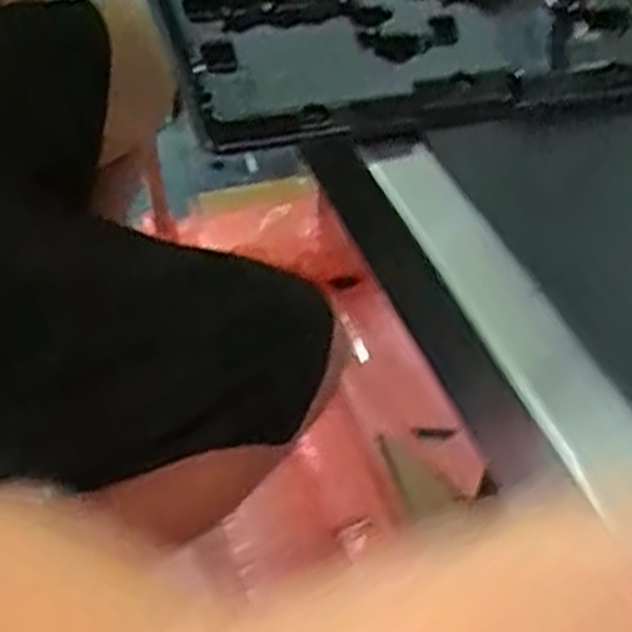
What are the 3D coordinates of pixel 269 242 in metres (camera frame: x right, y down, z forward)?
(-0.075, -0.121, 1.585)

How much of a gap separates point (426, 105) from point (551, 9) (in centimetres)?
14.2

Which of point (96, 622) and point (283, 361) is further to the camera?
point (283, 361)

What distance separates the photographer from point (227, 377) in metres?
0.684

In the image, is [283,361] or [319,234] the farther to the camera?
[319,234]

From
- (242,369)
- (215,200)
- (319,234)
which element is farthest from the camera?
(215,200)

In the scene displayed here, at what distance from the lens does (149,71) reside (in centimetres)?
84.5

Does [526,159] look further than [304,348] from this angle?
No

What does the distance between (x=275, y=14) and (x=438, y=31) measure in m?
0.094

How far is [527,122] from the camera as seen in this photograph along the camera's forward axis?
1.359 feet

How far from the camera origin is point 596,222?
44.7 cm

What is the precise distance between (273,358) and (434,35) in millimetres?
323

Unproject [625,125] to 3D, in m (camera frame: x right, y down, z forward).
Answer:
(0.138, -0.085, 0.425)

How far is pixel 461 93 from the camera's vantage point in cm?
39.3

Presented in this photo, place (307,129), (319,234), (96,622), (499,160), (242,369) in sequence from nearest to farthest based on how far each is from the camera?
(96,622) → (307,129) → (499,160) → (242,369) → (319,234)

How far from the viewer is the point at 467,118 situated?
1.317 feet

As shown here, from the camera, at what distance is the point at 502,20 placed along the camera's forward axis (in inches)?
18.49

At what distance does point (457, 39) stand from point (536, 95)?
0.188 feet

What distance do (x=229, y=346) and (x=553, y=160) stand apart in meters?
0.297

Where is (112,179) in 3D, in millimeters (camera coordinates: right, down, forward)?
(-203, -136, 972)

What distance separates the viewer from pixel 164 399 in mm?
673

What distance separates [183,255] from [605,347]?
34.0cm

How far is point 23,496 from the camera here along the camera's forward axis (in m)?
0.218
